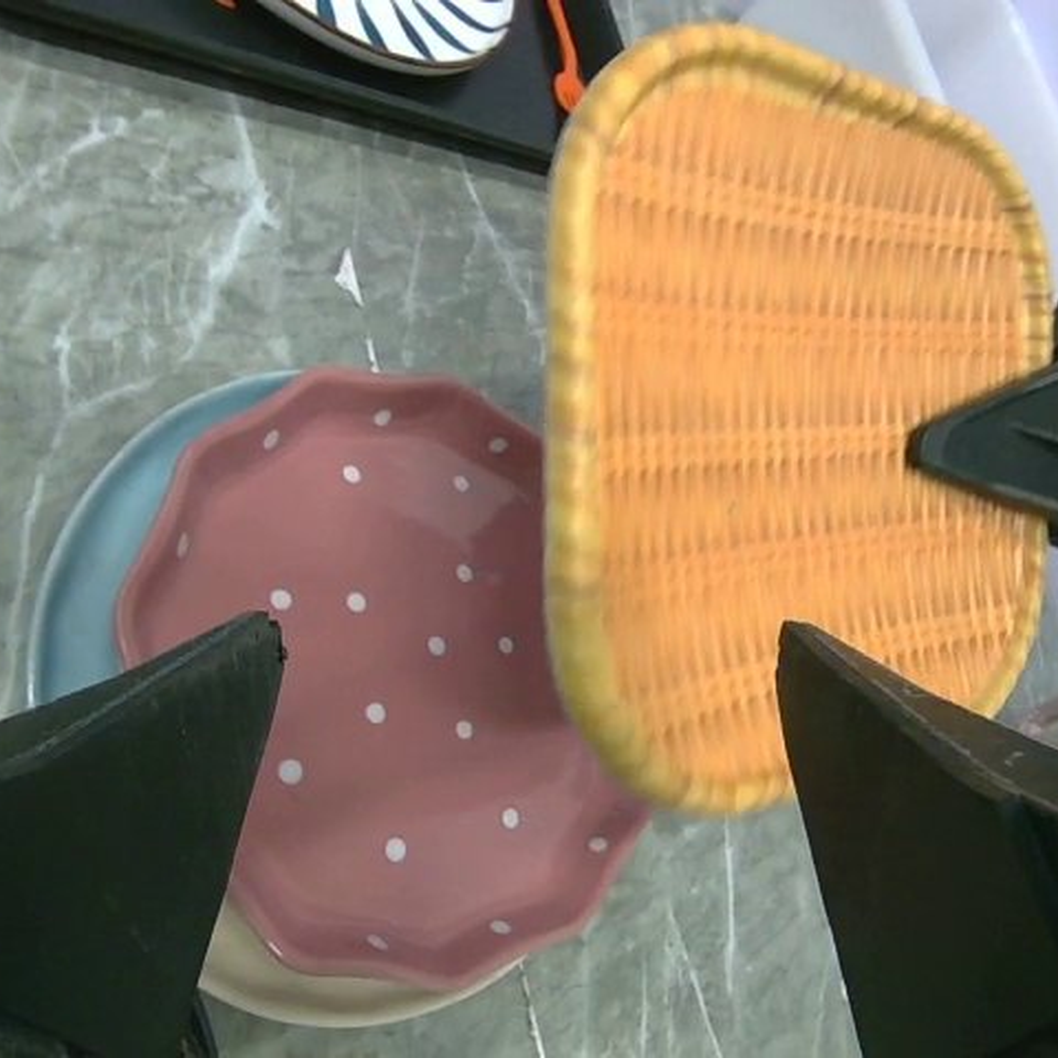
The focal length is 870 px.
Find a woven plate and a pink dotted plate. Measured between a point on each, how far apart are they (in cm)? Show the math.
Woven plate: pixel (796, 252), depth: about 23.7 cm
Pink dotted plate: pixel (439, 832), depth: about 26.9 cm
Offset in the image plane: about 20.0 cm
Depth offset = 26.9 - 23.7 = 3.2 cm
Total distance = sqrt(offset in the image plane^2 + depth offset^2) = sqrt(20.0^2 + 3.2^2) = 20.3 cm
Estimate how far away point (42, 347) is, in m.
0.26
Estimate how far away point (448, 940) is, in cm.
25.6
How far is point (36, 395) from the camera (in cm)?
24.9
